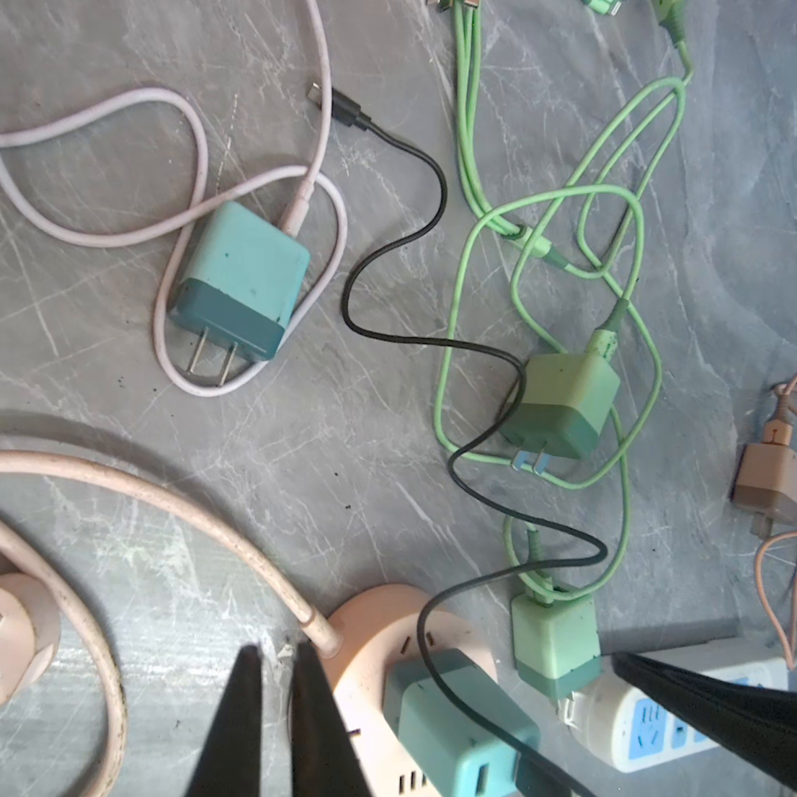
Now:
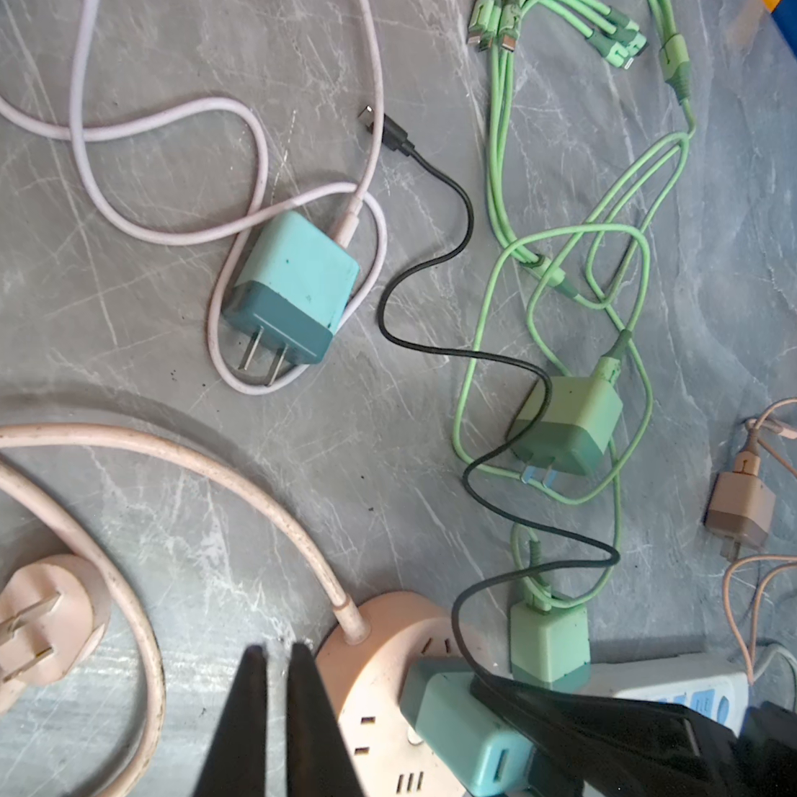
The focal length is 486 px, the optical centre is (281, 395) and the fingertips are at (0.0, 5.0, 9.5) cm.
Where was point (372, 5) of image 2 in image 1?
out of view
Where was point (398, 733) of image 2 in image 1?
[388, 740]
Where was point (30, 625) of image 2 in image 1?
out of view
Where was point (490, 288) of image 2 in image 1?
[463, 265]
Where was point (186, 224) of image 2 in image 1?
[124, 224]
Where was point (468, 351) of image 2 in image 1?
[433, 338]
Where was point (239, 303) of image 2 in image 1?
[180, 303]
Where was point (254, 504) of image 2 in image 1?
[196, 525]
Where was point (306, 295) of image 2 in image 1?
[250, 289]
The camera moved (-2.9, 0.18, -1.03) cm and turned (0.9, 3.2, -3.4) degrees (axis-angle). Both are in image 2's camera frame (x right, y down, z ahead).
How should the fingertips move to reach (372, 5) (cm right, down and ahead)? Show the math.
Same point in image 1: out of view, so can't triangulate
Depth: about 22.6 cm
Right of the camera: about 4.3 cm
Down from the camera: about -17.0 cm
Offset = (right, down, depth) - fingertips = (4.3, -17.0, 22.6) - (0.0, 5.0, 9.5) = (4.3, -22.0, 13.1) cm
Between the fingers? no
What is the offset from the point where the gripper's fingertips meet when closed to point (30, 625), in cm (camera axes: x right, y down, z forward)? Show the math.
Same point in image 1: out of view, so can't triangulate
Depth: about 15.9 cm
Right of the camera: about -8.2 cm
Down from the camera: about 7.1 cm
Offset = (right, down, depth) - fingertips = (-8.2, 7.1, 15.9) - (0.0, 5.0, 9.5) = (-8.2, 2.1, 6.4) cm
Between the fingers? no
